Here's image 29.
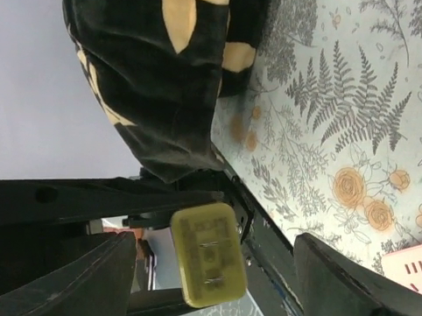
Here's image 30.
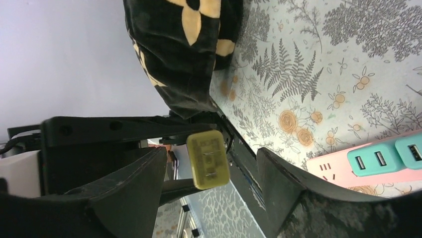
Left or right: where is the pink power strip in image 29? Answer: right
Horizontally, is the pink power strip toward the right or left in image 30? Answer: right
